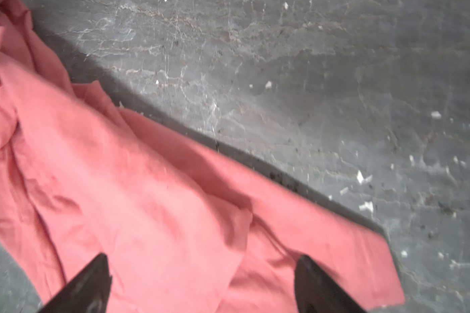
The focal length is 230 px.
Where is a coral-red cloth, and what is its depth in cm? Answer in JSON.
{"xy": [79, 180], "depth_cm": 19.9}
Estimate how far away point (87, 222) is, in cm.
23.7
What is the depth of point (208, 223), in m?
0.178
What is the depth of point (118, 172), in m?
0.189
